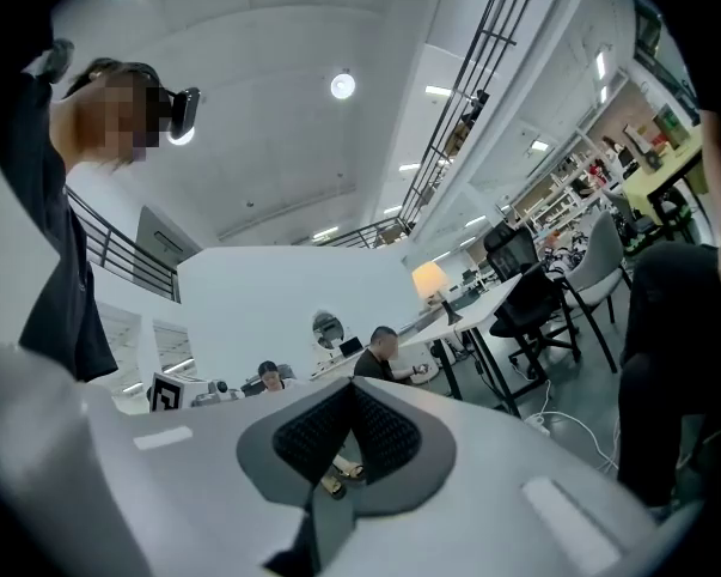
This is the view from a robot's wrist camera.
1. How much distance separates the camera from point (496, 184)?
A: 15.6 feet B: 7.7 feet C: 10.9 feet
C
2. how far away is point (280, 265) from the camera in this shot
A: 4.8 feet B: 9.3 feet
B
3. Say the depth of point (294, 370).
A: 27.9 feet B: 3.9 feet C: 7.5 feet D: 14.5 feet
C
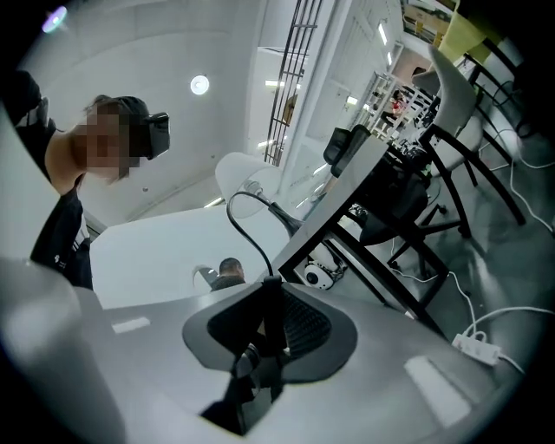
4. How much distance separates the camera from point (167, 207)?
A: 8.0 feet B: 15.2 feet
B
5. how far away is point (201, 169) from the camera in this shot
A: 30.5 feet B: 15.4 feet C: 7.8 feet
B
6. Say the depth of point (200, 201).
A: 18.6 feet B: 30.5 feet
A
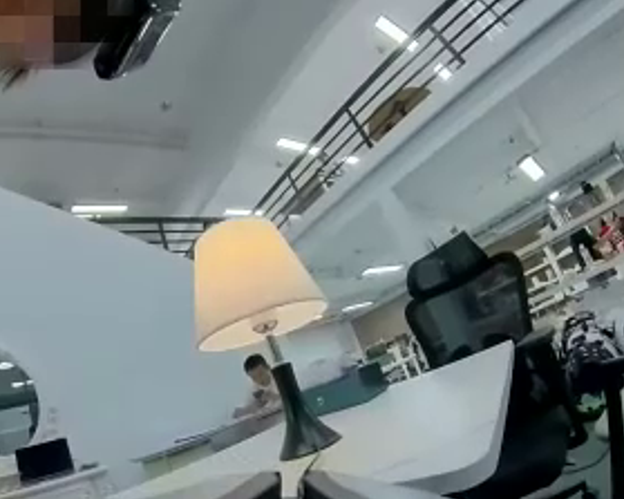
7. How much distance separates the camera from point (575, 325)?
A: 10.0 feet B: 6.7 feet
B
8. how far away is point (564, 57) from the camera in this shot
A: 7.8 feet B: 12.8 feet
A
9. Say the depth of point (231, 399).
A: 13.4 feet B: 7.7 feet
B
